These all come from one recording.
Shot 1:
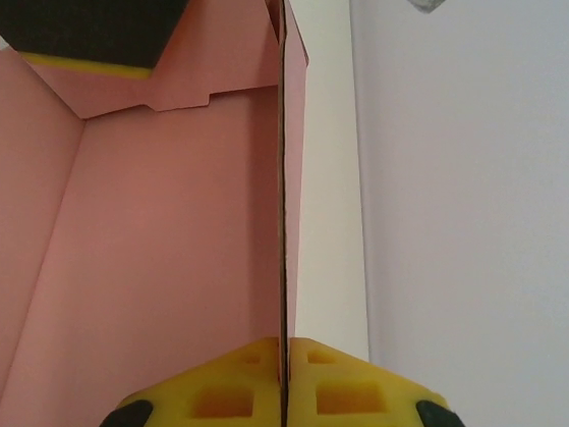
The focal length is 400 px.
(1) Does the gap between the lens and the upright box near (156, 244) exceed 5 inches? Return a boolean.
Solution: true
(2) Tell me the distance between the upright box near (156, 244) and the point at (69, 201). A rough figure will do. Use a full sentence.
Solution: From the upright box near (156, 244) to the point at (69, 201) it is 2 inches.
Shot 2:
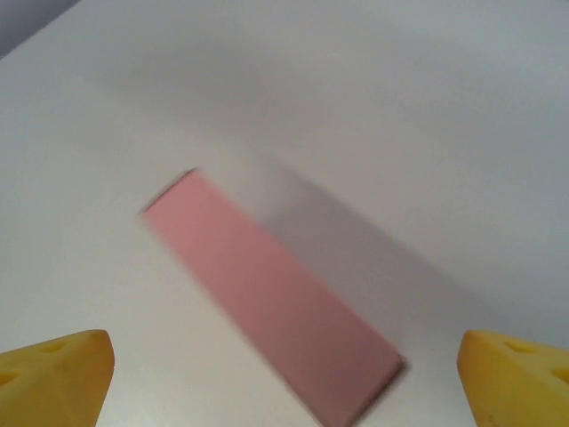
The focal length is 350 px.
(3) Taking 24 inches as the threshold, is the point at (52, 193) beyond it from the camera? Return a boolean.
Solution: false
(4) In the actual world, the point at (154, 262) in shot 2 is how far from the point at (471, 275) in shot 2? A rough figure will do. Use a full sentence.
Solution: In the real scene, the point at (154, 262) in shot 2 and the point at (471, 275) in shot 2 are separated by 10 inches, point to point.
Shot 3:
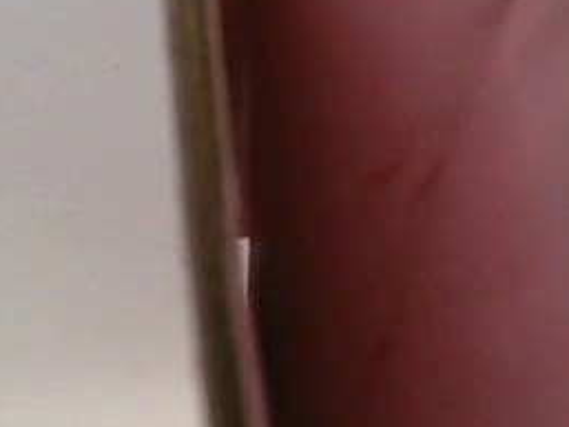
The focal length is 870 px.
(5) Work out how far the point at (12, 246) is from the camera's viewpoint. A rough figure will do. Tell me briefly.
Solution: The depth of the point at (12, 246) is 10 inches.
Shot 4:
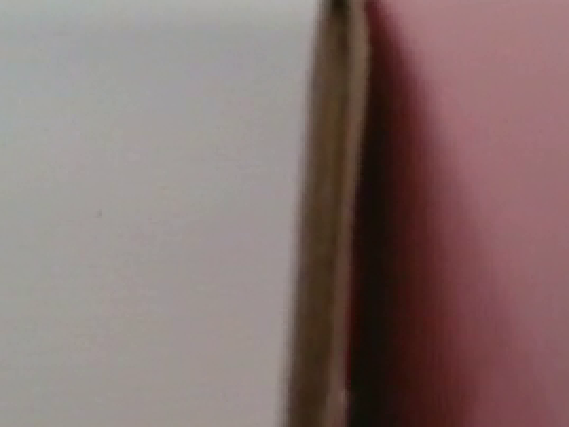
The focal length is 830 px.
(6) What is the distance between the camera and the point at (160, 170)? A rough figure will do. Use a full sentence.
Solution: The point at (160, 170) lies at roughly 11 inches from the camera.
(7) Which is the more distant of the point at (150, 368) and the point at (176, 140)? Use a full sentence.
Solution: Of the point at (150, 368) and the point at (176, 140), the more remote from the camera is the point at (176, 140).
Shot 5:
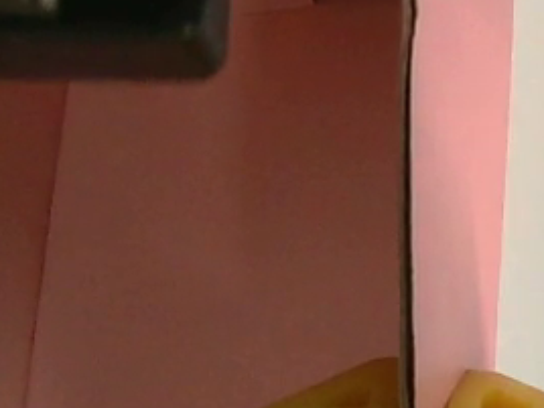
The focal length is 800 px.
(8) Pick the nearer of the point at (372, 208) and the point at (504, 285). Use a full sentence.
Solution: In this photo, of the point at (372, 208) and the point at (504, 285), the one closer to the camera is the point at (372, 208).
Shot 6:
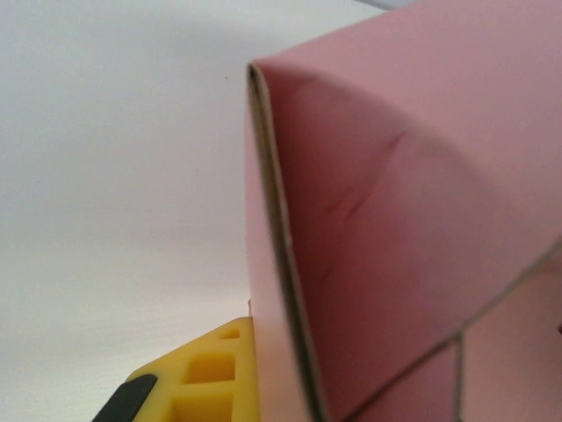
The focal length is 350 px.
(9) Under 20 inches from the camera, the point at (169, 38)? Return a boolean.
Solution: true
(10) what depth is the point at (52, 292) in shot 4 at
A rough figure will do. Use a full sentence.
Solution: The point at (52, 292) in shot 4 is at a depth of 10 inches.
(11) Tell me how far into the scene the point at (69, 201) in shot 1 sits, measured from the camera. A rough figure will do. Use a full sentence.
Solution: The point at (69, 201) in shot 1 appears at a camera distance of 8 inches.
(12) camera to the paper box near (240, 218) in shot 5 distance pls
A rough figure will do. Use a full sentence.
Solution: The paper box near (240, 218) in shot 5 is at a depth of 6 inches.
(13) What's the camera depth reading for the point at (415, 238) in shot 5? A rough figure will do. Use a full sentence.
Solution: The point at (415, 238) in shot 5 has a depth from the camera of 3 inches.
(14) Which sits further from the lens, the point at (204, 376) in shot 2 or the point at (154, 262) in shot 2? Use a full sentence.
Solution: Of the point at (154, 262) in shot 2 and the point at (204, 376) in shot 2, the more distant from the viewpoint is the point at (154, 262) in shot 2.
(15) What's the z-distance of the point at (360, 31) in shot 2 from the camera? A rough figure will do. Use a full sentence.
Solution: From where the picture was taken, the point at (360, 31) in shot 2 is about 15 inches away.
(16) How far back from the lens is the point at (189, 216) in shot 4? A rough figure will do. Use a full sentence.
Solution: From where the picture was taken, the point at (189, 216) in shot 4 is about 11 inches away.
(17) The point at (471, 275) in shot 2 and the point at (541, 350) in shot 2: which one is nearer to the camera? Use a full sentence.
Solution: Of the two, the point at (471, 275) in shot 2 and the point at (541, 350) in shot 2, the one nearest the camera is the point at (541, 350) in shot 2.
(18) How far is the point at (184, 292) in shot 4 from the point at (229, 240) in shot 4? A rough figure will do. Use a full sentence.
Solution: The direct distance between the point at (184, 292) in shot 4 and the point at (229, 240) in shot 4 works out to 1 inch.
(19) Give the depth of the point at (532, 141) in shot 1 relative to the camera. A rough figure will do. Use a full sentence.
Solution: In camera coordinates, the point at (532, 141) in shot 1 has a depth of 19 inches.
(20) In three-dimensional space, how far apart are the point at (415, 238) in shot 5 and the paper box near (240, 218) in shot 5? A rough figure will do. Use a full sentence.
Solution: The actual distance between the point at (415, 238) in shot 5 and the paper box near (240, 218) in shot 5 is close to 3 inches.
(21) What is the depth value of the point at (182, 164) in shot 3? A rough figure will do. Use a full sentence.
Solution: The point at (182, 164) in shot 3 appears at a camera distance of 11 inches.
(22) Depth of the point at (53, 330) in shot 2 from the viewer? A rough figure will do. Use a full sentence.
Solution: The point at (53, 330) in shot 2 sits 11 inches from the camera.
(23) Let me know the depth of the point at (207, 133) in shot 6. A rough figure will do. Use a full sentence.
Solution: By my estimate, the point at (207, 133) in shot 6 is 12 inches from the camera.
